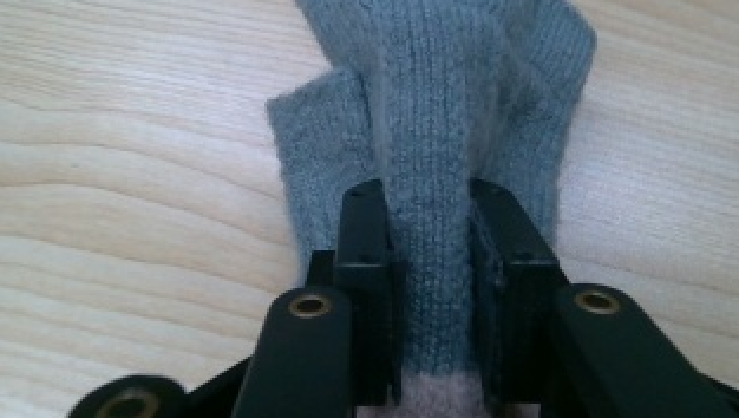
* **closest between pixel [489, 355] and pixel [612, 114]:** pixel [489, 355]
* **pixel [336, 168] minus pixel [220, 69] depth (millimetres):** -40
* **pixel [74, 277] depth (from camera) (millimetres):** 153
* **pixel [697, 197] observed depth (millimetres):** 145
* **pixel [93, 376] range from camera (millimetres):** 144
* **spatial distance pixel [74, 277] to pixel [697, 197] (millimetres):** 183
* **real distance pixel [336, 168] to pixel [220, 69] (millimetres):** 68
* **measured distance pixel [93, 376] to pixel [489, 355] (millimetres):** 117
